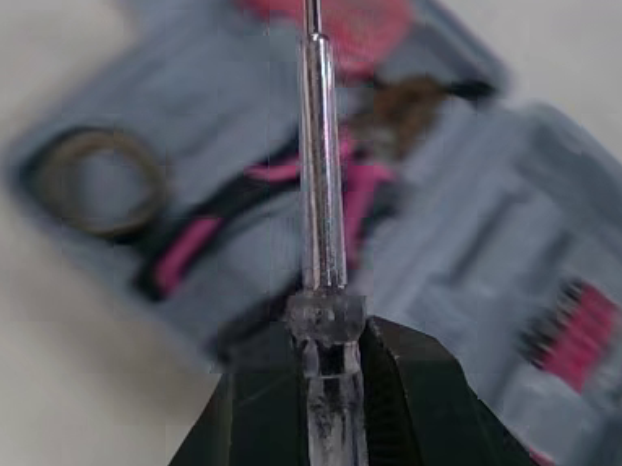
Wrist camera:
### what is distance of point column 539, row 120 to the camera
Answer in a sentence.
The depth of point column 539, row 120 is 12.1 inches.

### Work out how much farther point column 509, row 122 lies from the camera than point column 437, row 440 does. Answer in a sentence.
The depth offset of point column 509, row 122 relative to point column 437, row 440 is 9.3 inches.

### closer to camera: point column 476, row 455 or point column 223, row 289? Answer in a sentence.
Comparing point column 476, row 455 and point column 223, row 289, the smaller distance from the camera belongs to point column 476, row 455.

### Give the depth of point column 122, row 317 relative to the camera. Answer in a sentence.
The scene depth at point column 122, row 317 is 8.2 inches.

### Find the distance between point column 437, row 440 and point column 70, row 384. Answer in a sentence.
The segment joining point column 437, row 440 and point column 70, row 384 has a length of 6.4 inches.

